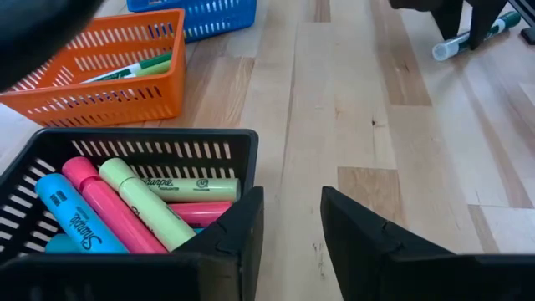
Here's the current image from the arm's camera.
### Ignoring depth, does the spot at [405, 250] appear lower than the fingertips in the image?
Yes

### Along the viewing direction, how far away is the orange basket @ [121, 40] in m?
Approximately 0.289 metres

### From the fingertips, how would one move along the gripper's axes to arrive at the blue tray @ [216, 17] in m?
0.075 metres left; 0.098 metres up; 0.262 metres forward

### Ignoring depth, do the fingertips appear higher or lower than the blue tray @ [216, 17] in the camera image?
Lower

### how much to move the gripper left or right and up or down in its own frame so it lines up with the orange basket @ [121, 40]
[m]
0.170 metres left; 0.071 metres up

